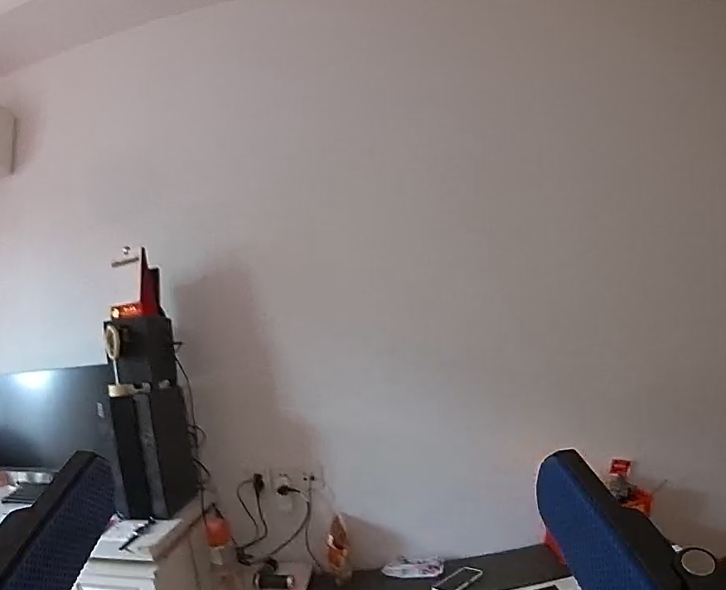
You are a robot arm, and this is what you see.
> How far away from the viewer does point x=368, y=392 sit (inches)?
62.9 in.
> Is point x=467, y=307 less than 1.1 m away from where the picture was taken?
No.
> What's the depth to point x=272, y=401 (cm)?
159.8 cm.
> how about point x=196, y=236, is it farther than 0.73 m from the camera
Yes.
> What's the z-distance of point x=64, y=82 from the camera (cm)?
176.8 cm.
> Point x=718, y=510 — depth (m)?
1.522 m.
